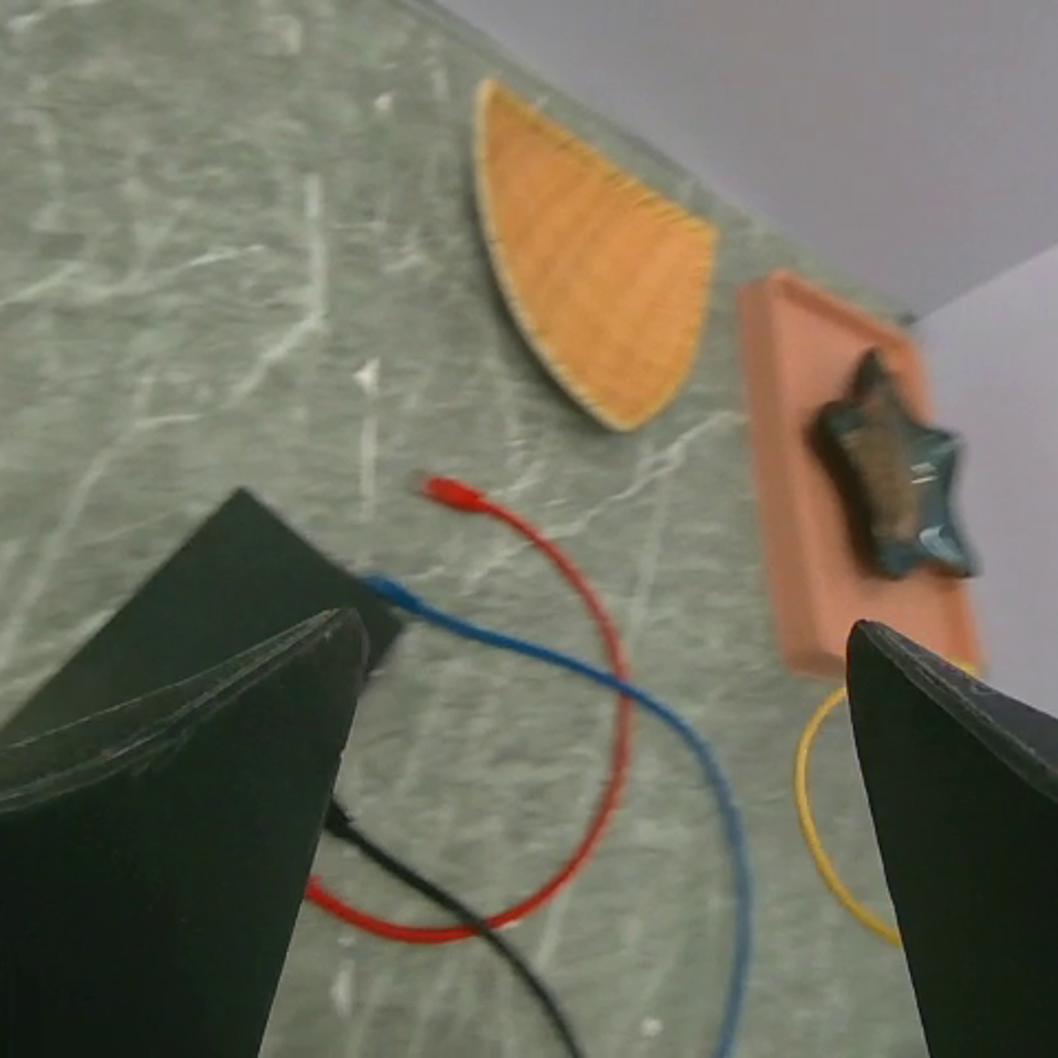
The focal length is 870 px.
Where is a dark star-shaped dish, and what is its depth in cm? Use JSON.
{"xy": [891, 463], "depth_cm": 70.7}
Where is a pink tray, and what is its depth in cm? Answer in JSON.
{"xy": [803, 340], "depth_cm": 75.3}
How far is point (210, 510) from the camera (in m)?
0.393
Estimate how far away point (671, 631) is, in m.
0.563
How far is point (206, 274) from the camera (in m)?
0.426
